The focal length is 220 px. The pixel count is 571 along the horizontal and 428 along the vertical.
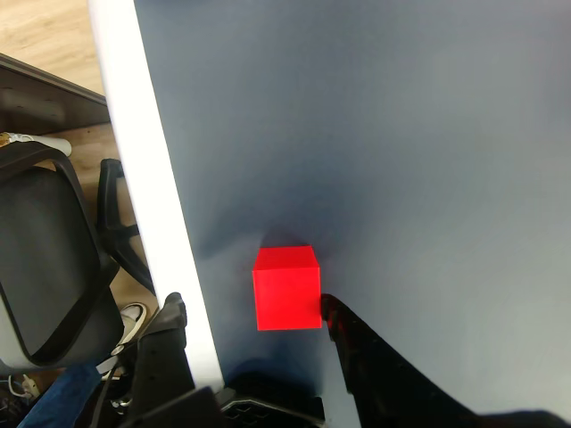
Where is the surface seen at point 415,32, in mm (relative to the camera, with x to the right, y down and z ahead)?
(69, -92, 110)

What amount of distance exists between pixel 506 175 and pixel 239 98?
0.161 m

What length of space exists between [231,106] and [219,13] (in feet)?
0.142

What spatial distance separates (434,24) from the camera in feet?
0.357

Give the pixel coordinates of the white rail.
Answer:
(152, 196)

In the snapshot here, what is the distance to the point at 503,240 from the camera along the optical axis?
13.8 centimetres

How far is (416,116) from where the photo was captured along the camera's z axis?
120mm

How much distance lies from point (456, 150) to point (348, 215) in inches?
2.75

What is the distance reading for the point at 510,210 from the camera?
133 millimetres

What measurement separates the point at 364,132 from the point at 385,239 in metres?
0.067

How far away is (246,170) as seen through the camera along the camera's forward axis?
13.0cm

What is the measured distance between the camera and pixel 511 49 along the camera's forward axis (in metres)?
0.111

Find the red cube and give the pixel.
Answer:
[286, 286]

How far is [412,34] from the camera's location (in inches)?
4.33

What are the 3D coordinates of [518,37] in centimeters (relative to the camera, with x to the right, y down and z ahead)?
(12.5, -9.2, 10.9)

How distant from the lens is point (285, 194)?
0.133m
